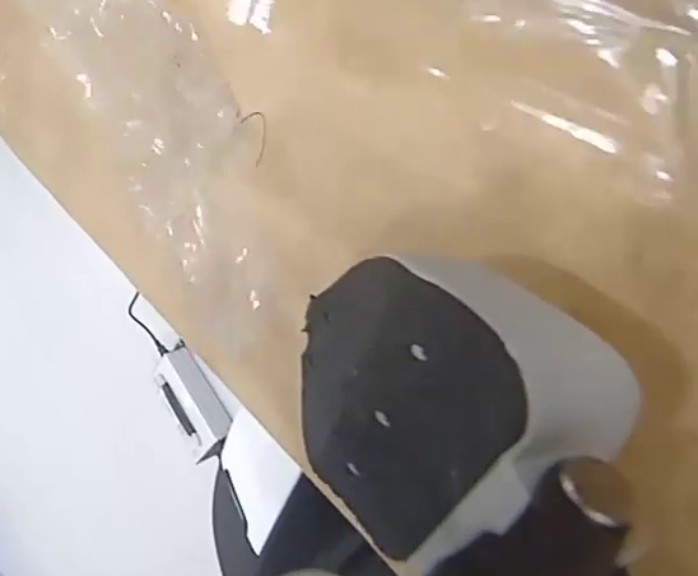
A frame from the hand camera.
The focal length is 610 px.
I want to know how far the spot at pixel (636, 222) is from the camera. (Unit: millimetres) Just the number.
90
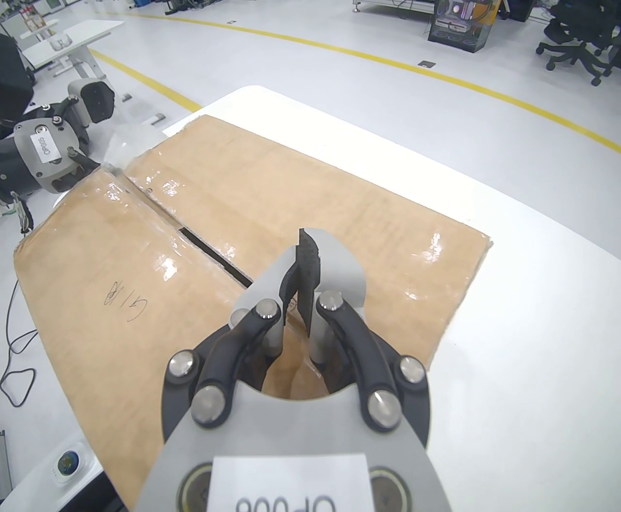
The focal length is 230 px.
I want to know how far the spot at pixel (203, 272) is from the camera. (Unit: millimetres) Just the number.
159
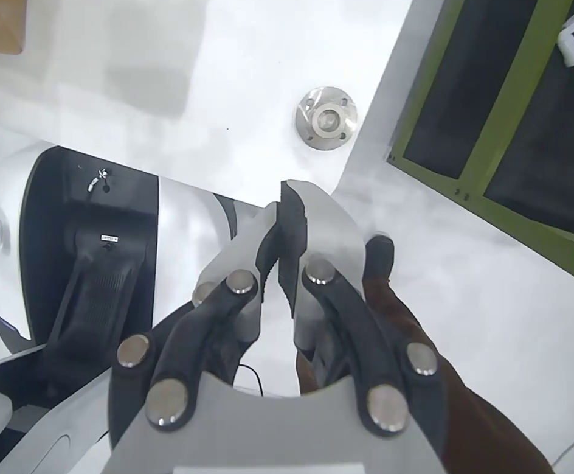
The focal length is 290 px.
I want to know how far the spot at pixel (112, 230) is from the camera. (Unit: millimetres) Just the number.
692
